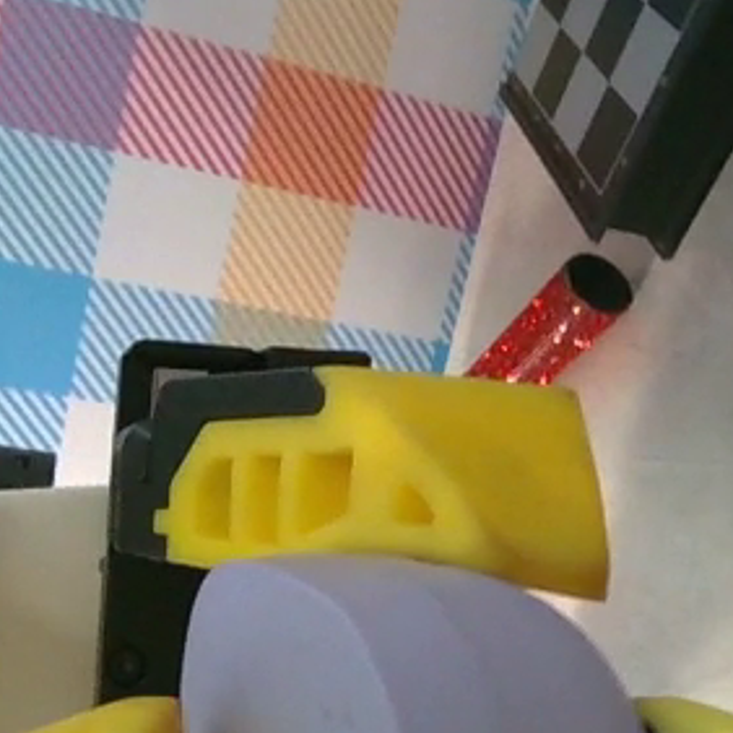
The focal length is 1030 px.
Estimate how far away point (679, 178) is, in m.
0.464
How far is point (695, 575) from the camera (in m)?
0.433
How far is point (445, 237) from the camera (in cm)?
77.8
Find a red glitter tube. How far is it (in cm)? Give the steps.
Position in the image: (552, 323)
Endpoints: (525, 305), (578, 354)
Size in the image = √((578 − 525)² + (354 − 305)²) = 72 px
True size ≈ 3.8 cm
Distance from the camera = focal length × true size ÷ size in the image = 1030 × 3.8 ÷ 72 = 54.4 cm
